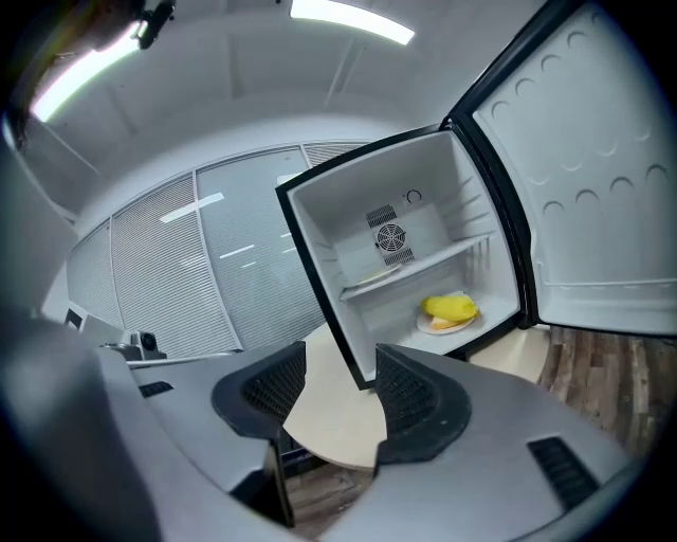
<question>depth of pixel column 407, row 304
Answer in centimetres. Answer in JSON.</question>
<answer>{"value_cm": 45.9}</answer>
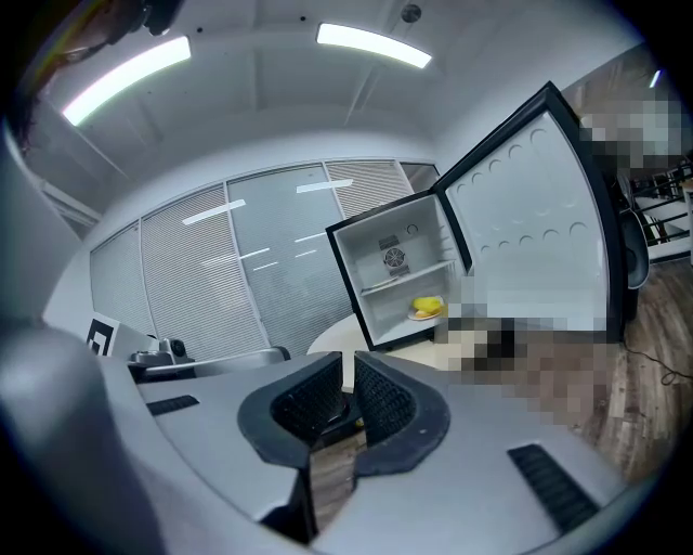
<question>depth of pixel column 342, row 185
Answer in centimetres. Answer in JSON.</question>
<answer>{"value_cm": 175.3}</answer>
